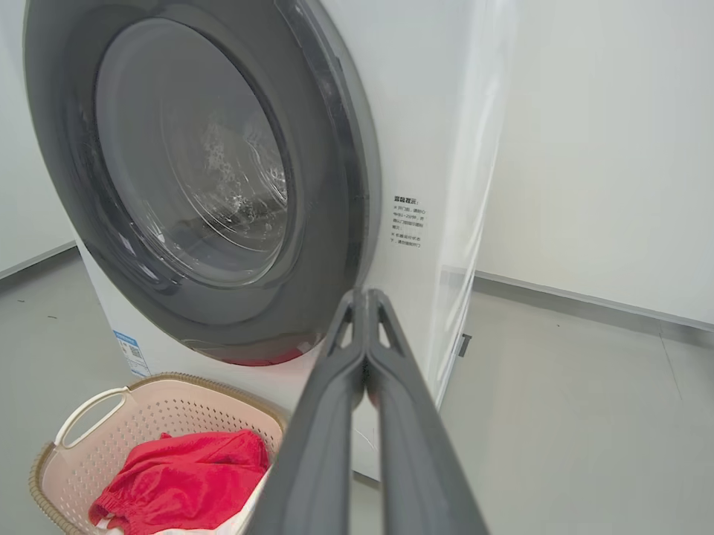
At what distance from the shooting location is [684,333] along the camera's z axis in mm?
875

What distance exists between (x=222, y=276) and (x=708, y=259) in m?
0.92

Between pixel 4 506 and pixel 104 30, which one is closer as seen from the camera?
pixel 104 30

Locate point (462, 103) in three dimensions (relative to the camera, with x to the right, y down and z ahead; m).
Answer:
(0.077, -0.119, 0.276)

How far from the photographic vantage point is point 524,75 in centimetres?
73.4

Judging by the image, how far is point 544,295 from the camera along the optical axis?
3.431 feet

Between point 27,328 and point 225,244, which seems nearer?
point 225,244

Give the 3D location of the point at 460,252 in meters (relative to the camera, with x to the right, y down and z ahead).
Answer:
(0.120, -0.017, 0.430)

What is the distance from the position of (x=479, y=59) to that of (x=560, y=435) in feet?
2.05

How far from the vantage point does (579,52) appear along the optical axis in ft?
2.23

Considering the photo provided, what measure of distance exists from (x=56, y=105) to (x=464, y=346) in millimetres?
818

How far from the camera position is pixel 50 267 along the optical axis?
1.19m

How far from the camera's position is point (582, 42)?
672mm

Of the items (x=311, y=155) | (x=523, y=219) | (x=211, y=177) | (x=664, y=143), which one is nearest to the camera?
(x=311, y=155)

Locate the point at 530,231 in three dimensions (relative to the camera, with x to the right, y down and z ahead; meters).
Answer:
(0.402, -0.083, 0.861)

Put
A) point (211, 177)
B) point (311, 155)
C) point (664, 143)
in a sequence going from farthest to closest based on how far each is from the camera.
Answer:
point (664, 143), point (211, 177), point (311, 155)

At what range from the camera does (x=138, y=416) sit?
521mm

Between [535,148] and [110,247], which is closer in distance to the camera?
[110,247]

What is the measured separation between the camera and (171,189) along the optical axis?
1.524ft

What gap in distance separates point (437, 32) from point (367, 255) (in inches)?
6.85

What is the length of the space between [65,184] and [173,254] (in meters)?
0.15

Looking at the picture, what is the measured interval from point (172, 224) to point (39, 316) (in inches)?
30.18

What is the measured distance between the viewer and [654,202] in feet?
2.39
